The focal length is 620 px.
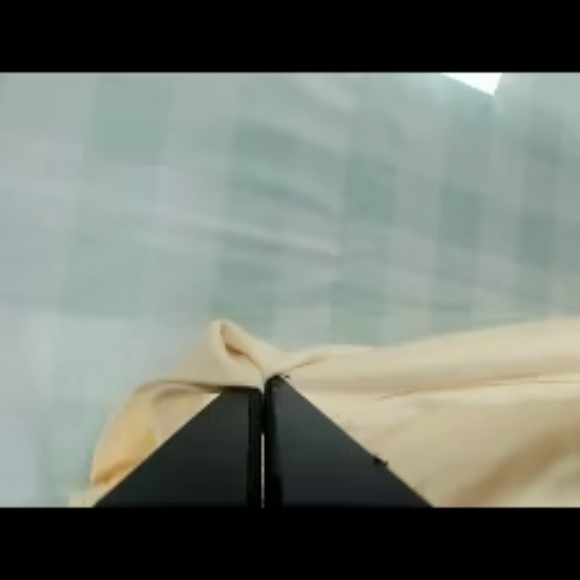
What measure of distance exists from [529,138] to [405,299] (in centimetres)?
16.4

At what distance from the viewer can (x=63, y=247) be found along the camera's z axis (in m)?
0.30

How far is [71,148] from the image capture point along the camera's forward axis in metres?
0.30

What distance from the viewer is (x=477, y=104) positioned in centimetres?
42.5

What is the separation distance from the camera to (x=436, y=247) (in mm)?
407

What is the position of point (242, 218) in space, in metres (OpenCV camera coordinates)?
(-0.015, -0.045, 0.341)

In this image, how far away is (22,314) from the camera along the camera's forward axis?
11.30 inches

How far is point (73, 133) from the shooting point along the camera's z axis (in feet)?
0.98

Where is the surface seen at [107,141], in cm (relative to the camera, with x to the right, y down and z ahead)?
(-8.0, -7.9, 30.7)

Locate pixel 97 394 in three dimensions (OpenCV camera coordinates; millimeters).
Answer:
(-84, 46, 301)

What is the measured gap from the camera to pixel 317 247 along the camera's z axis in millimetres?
363

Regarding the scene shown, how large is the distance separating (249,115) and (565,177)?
26.5 centimetres

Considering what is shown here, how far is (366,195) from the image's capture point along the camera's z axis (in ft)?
1.25

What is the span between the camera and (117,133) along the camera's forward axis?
309 mm

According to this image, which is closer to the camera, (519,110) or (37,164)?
(37,164)

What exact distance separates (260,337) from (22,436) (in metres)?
0.13

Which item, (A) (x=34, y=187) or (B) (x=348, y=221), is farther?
(B) (x=348, y=221)

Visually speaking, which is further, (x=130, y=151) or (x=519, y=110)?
(x=519, y=110)

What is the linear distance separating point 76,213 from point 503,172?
29.6 cm

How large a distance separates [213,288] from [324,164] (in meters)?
0.10
